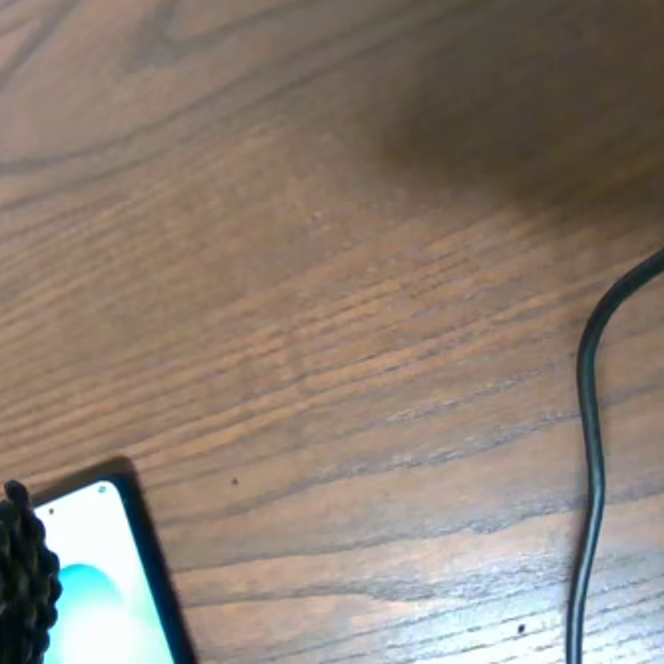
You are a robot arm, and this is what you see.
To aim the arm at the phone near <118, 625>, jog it 9 cm to the left and 15 cm down.
